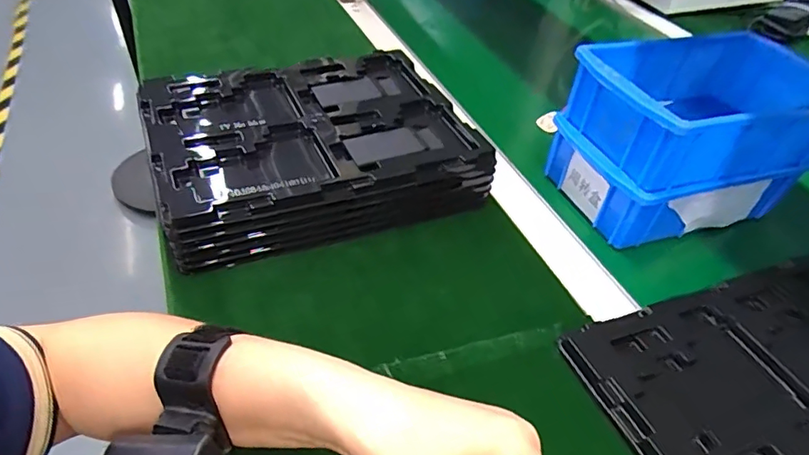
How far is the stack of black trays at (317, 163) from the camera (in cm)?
47.2
